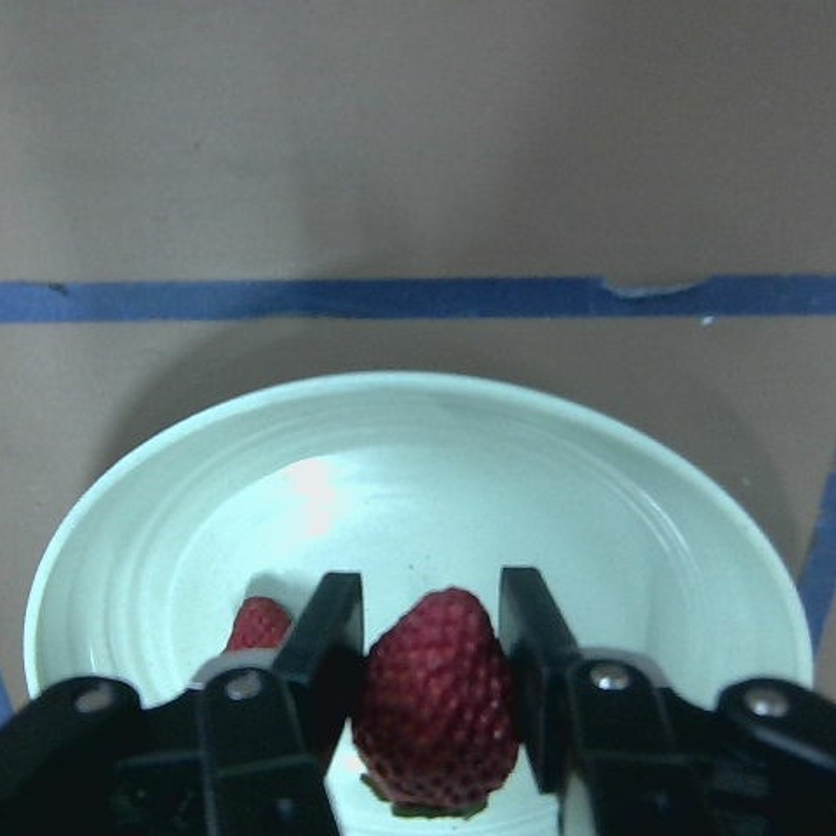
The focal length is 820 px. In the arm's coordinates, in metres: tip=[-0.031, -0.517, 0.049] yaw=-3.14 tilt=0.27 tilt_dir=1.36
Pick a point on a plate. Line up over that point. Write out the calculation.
Plate: at (415, 479)
Going straight down, the gripper lands at: (427, 613)
Offset right in the image ≈ -0.003 m
Offset up in the image ≈ 0.005 m
Image right, in the arm's axes = (cos(yaw), sin(yaw)) = (cos(-3.14), sin(-3.14)) = (-1.000, -0.002)
Image up, in the arm's axes = (-sin(yaw), cos(yaw)) = (0.002, -1.000)
Move = offset right × image right + offset up × image up = -0.003 × (-1.000, -0.002) + 0.005 × (0.002, -1.000) = (0.003, -0.005) m
Target = tip + move = (-0.031, -0.517) + (0.003, -0.005) = (-0.028, -0.522) m
Distance to move = √(0.003² + (-0.005)²) = 0.006 m
Lined up before the move (within 0.02 m)? 0.006 < 0.02, so yes
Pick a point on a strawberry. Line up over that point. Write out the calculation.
Strawberry: at (434, 721)
Going straight down, the gripper lands at: (427, 613)
Offset right in the image ≈ 0.001 m
Offset up in the image ≈ 0.012 m (measured parallel to the ground, though from here the point appears below the landing spot)
Image right, in the arm's axes = (cos(yaw), sin(yaw)) = (cos(-3.14), sin(-3.14)) = (-1.000, -0.002)
Image up, in the arm's axes = (-sin(yaw), cos(yaw)) = (0.002, -1.000)
Move = offset right × image right + offset up × image up = 0.001 × (-1.000, -0.002) + 0.012 × (0.002, -1.000) = (-0.001, -0.012) m
Target = tip + move = (-0.031, -0.517) + (-0.001, -0.012) = (-0.032, -0.529) m
Distance to move = √((-0.001)² + (-0.012)²) = 0.012 m
Lined up before the move (within 0.02 m)? 0.012 < 0.02, so yes
